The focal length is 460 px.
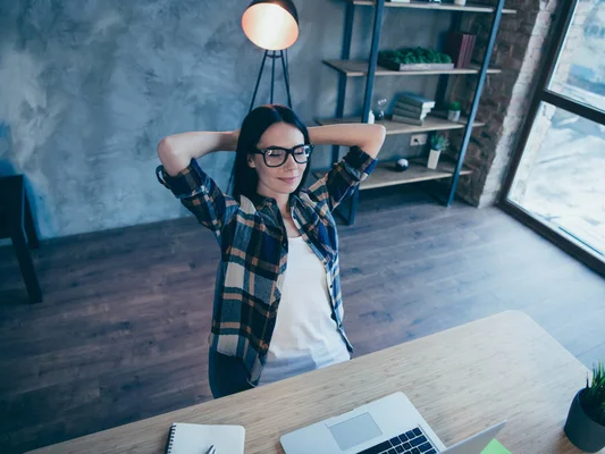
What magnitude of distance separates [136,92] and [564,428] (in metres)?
2.76

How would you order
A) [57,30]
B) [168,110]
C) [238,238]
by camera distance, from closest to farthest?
[238,238]
[57,30]
[168,110]

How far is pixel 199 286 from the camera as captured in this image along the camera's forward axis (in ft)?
9.09

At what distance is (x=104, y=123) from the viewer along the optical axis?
9.45ft

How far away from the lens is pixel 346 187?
1587 millimetres

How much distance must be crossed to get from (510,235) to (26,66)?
340 cm

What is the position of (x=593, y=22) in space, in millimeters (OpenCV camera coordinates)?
(1990, -1403, 3096)

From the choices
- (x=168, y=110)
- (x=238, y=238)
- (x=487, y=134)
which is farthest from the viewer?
(x=487, y=134)

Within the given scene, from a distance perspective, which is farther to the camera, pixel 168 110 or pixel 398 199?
pixel 398 199

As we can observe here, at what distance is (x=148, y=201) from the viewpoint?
10.7 ft

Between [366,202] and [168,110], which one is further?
[366,202]

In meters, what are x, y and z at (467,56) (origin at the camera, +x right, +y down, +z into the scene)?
(1.22, -1.26, 3.35)

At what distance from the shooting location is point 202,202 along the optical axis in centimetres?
131

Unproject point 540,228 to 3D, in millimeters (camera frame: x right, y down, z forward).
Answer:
(1861, 13, 3538)

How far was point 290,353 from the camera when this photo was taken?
144 cm

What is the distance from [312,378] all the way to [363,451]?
0.77 feet

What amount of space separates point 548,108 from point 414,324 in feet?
6.85

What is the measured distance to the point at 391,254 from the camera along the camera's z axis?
3.17 meters

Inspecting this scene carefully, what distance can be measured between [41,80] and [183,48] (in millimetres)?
821

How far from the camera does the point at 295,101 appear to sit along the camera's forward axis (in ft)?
10.8

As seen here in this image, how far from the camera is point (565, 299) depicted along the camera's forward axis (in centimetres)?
287

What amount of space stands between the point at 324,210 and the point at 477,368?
667 millimetres
